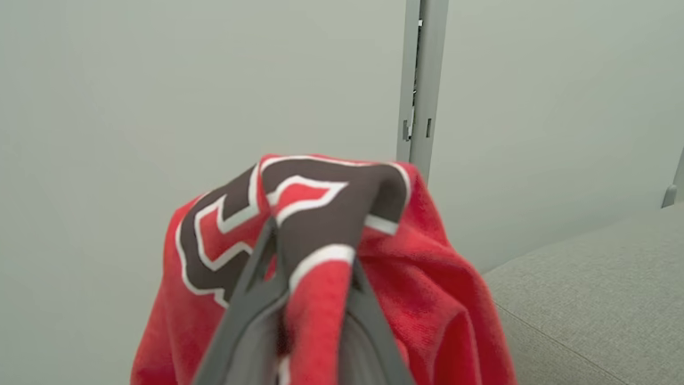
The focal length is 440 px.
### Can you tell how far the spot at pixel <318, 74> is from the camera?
Looking through the camera, the spot at pixel <318, 74> is about 655 millimeters away.

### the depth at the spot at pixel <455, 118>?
The distance from the camera to the spot at pixel <455, 118> is 830 millimeters.

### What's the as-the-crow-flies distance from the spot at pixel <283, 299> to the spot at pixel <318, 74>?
distance from the spot at pixel <283, 299> to the spot at pixel <318, 74> is roughly 617 millimeters

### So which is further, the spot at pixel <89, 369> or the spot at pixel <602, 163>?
Of the spot at pixel <89, 369> and the spot at pixel <602, 163>, the more distant from the viewpoint is the spot at pixel <602, 163>.

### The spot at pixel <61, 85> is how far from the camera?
The scene depth at the spot at pixel <61, 85> is 475 millimeters.

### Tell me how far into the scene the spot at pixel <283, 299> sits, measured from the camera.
The spot at pixel <283, 299> lies at roughly 70 millimeters from the camera.

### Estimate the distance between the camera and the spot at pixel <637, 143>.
The picture puts the spot at pixel <637, 143> at a depth of 1156 millimeters.

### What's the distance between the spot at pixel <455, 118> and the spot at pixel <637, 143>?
From the spot at pixel <455, 118> to the spot at pixel <637, 143> it is 618 millimeters.

